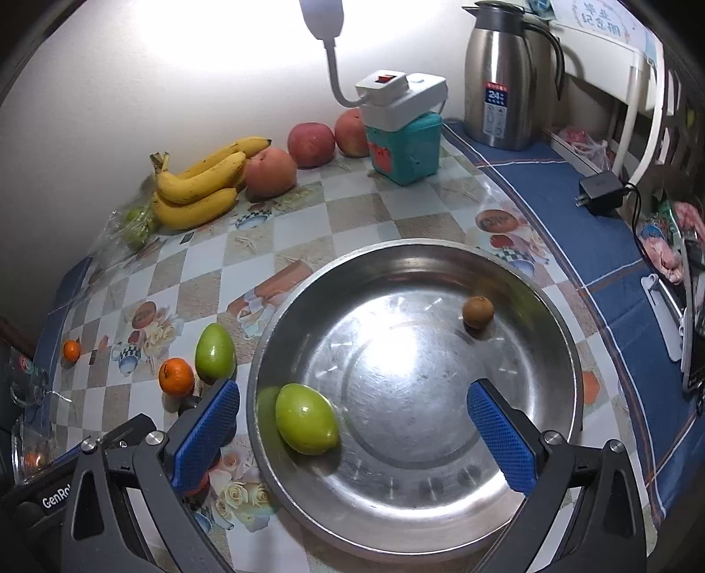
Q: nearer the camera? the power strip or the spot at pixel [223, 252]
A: the power strip
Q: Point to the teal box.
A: [407, 147]
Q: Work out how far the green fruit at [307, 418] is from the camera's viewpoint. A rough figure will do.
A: around 15 cm
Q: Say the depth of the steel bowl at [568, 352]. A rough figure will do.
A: around 14 cm
